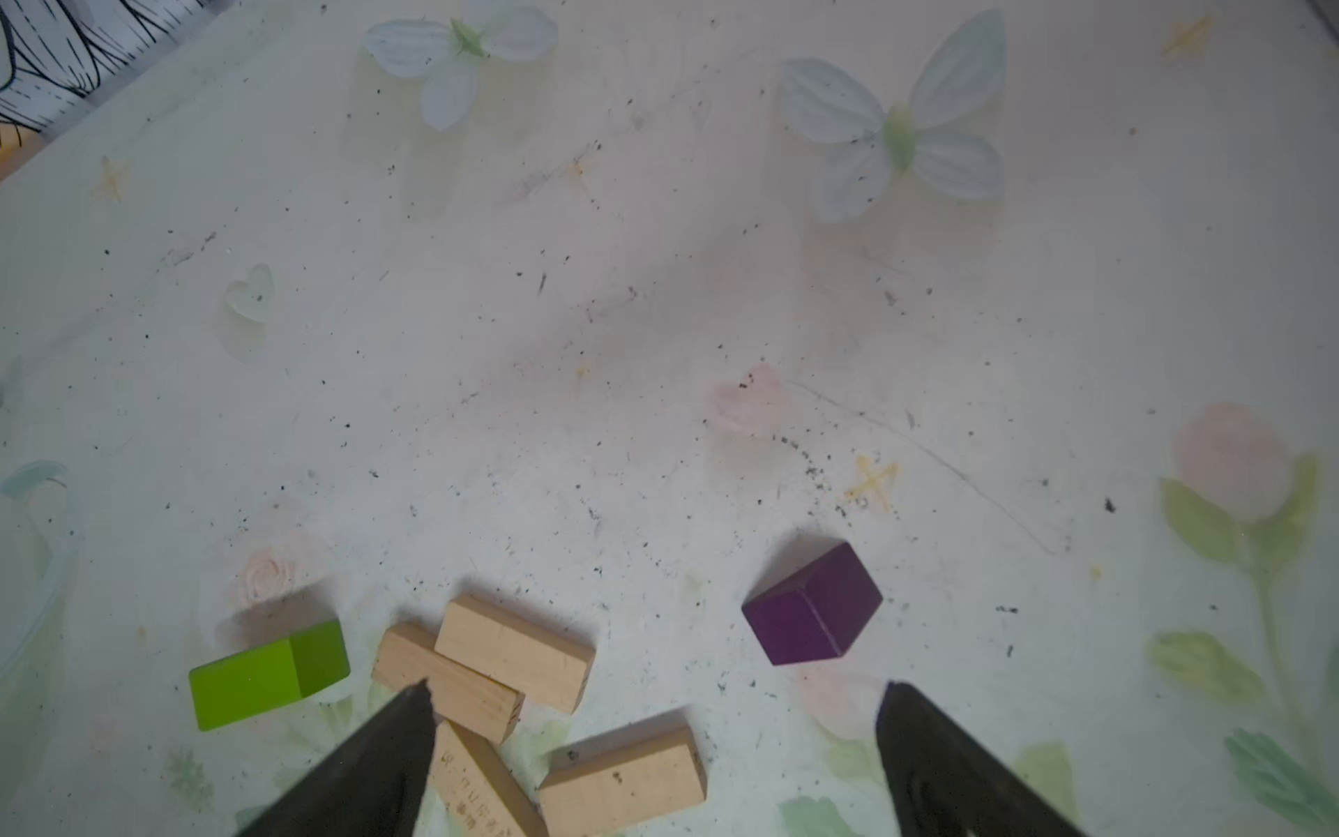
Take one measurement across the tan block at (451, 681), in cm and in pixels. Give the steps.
Actual size ≈ 7.9 cm
Opposite edges: (381, 644), (518, 717)
Size in the image = √((518 - 381)² + (717 - 644)²) = 155 px
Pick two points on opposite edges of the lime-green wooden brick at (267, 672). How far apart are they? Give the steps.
Actual size ≈ 2.8 cm
Opposite edges: (259, 647), (280, 706)
Size in the image = √((280 - 259)² + (706 - 647)²) = 63 px
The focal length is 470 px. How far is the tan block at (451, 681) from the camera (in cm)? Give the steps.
Distance = focal length · actual size / size in the image = 470 · 7.9 / 155 = 24.0 cm
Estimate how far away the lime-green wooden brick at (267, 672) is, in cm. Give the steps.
Distance = focal length · actual size / size in the image = 470 · 2.8 / 63 = 20.9 cm
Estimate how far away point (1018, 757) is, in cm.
19.9
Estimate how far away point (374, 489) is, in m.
0.256
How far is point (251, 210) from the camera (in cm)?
28.3
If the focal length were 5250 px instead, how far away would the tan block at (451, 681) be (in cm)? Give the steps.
Distance = focal length · actual size / size in the image = 5250 · 7.9 / 155 = 267.6 cm
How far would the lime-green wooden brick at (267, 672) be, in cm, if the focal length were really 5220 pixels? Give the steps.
Distance = focal length · actual size / size in the image = 5220 · 2.8 / 63 = 232.0 cm
